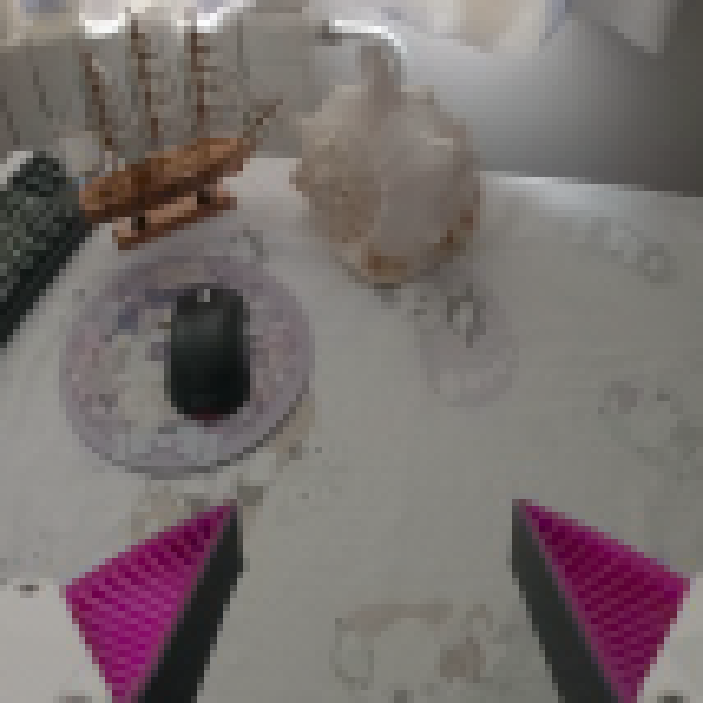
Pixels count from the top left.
### Need to know the nearer one: pixel [272, 206] or pixel [627, 128].
A. pixel [627, 128]
B. pixel [272, 206]
B

### What is the depth value of pixel [686, 325]?
A. 2.19 metres
B. 4.54 metres
C. 1.06 metres
D. 0.51 metres
D

### camera to pixel [114, 509] distance pls
A. 0.19 metres
B. 0.40 metres
C. 0.27 metres
D. 0.13 metres
B

### distance from camera to pixel [206, 128]?
A. 0.34 metres
B. 0.80 metres
C. 0.52 metres
C

### Is it the case that pixel [634, 62] is closer to the camera than pixel [174, 351]?
A. Yes
B. No
B

### Distance from pixel [686, 325] to pixel [114, 509]?
A. 0.26 metres
B. 0.55 metres
C. 0.12 metres
D. 0.06 metres
B

### Work out how far pixel [174, 351] is from pixel [627, 128].
A. 0.75 metres
B. 1.12 metres
A

